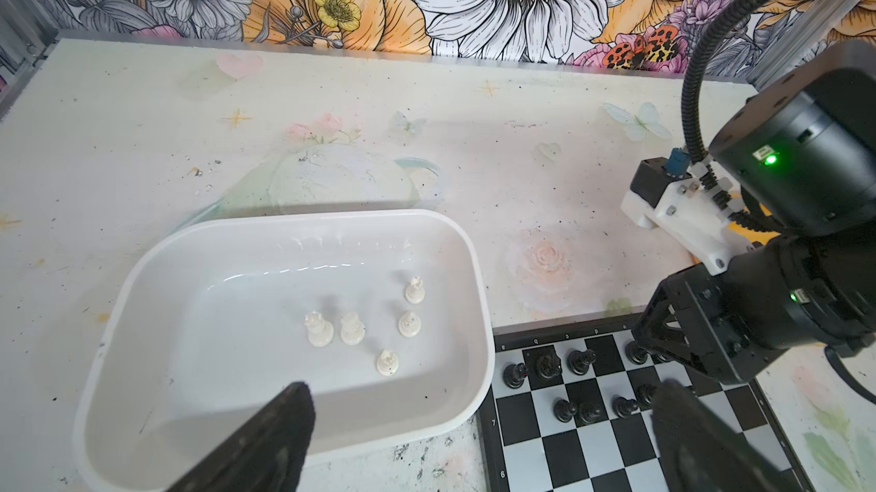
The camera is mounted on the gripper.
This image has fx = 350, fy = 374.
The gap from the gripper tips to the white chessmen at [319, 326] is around 22.7 centimetres.
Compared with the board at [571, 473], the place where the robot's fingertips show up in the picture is higher.
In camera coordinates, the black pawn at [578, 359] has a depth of 31.0 centimetres.
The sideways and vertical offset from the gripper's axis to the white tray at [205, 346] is 22.0 centimetres left and 13.2 centimetres down.
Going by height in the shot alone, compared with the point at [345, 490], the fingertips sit higher.
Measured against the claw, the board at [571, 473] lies right.
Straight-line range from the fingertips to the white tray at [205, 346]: 29.4 centimetres.
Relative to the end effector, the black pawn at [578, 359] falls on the right.
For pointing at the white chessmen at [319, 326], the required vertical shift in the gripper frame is down.
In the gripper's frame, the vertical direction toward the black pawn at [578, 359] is down.
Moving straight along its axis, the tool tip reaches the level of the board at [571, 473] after 9.3 centimetres.
